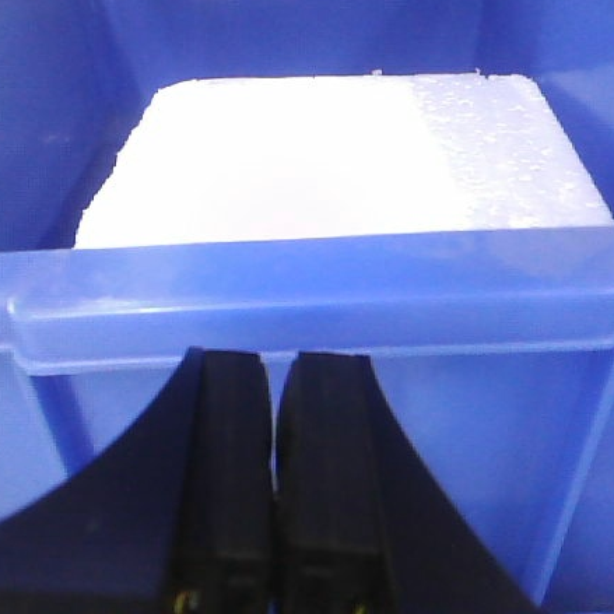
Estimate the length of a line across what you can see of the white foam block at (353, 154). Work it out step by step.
Actual span ≈ 24.1 cm
Edge pixels: (117, 165), (569, 144)
Span in pixels = √((569 − 117)² + (165 − 144)²) = 452 px
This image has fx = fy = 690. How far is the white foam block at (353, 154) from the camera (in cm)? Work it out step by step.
Distance = focal length × actual span ÷ span in pixels = 690 × 24.1 ÷ 452 = 36.8 cm
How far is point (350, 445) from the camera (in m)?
0.088
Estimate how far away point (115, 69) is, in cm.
58.8
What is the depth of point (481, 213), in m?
0.317
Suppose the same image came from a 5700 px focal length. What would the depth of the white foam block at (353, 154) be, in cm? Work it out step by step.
Distance = focal length × actual span ÷ span in pixels = 5700 × 24.1 ÷ 452 = 303.9 cm
